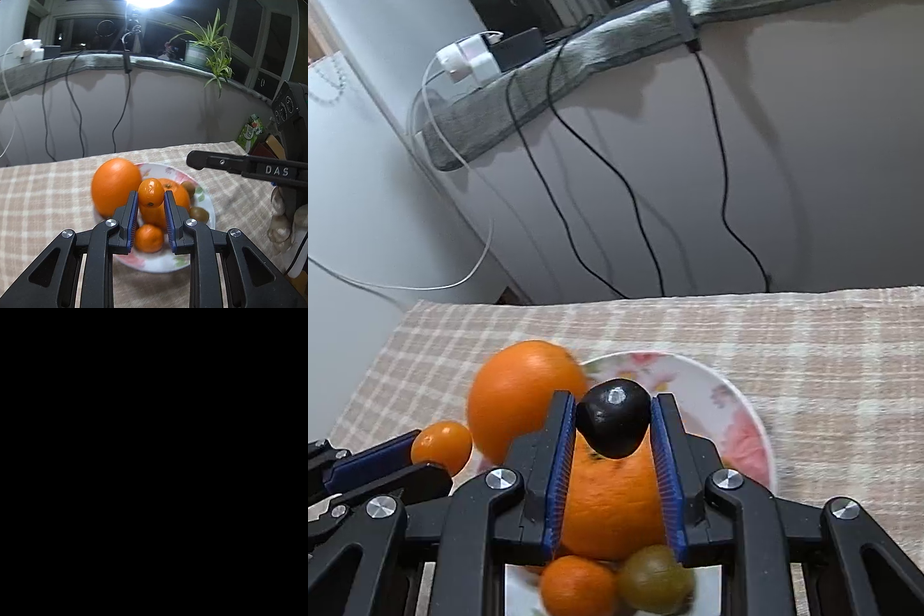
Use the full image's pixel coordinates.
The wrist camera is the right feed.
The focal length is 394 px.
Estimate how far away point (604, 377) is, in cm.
24.4
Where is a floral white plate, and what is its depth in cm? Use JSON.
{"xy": [740, 413], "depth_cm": 18.1}
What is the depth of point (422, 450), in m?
0.143
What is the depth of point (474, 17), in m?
0.597
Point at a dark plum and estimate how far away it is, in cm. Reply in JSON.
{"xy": [613, 427], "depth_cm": 12.0}
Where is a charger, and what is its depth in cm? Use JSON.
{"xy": [469, 59], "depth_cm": 39.9}
